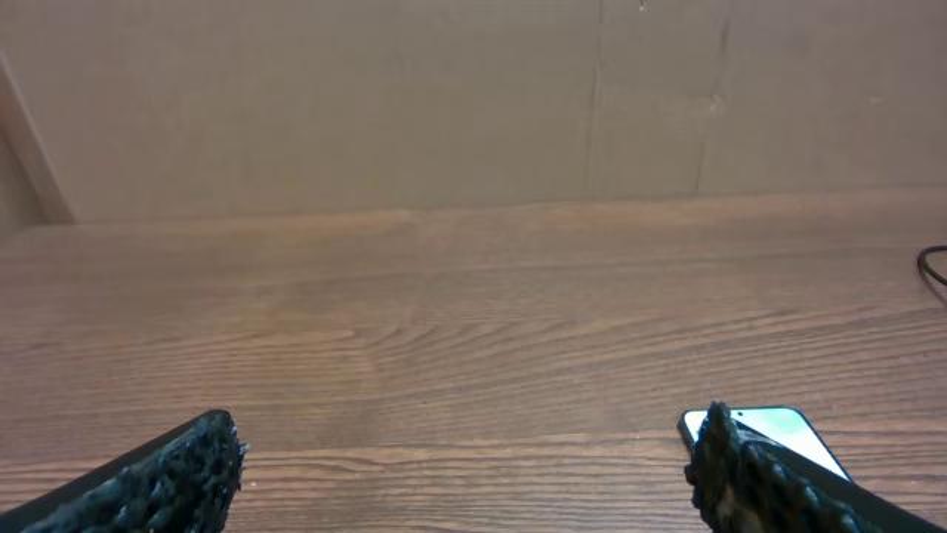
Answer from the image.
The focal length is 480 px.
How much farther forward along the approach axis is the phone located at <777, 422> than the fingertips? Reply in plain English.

Looking down the gripper's axis, the fingertips are behind the phone located at <777, 422> by 6 inches.

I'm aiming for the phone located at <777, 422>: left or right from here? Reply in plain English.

To line up with the phone located at <777, 422>, the gripper must shift right.

